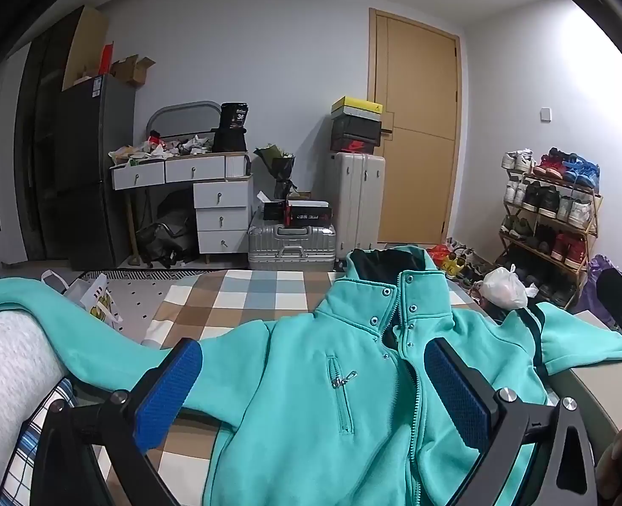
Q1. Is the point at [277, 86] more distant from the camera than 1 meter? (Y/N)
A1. Y

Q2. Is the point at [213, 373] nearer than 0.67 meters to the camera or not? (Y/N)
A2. Y

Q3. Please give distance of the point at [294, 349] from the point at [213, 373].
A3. 0.12 meters

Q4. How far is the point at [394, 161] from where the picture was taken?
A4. 1.89 meters

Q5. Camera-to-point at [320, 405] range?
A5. 0.27 meters

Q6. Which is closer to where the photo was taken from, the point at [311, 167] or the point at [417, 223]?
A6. The point at [311, 167]

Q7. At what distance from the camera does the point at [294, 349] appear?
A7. 0.35 meters

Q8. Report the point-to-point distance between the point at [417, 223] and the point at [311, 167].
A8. 1.01 meters

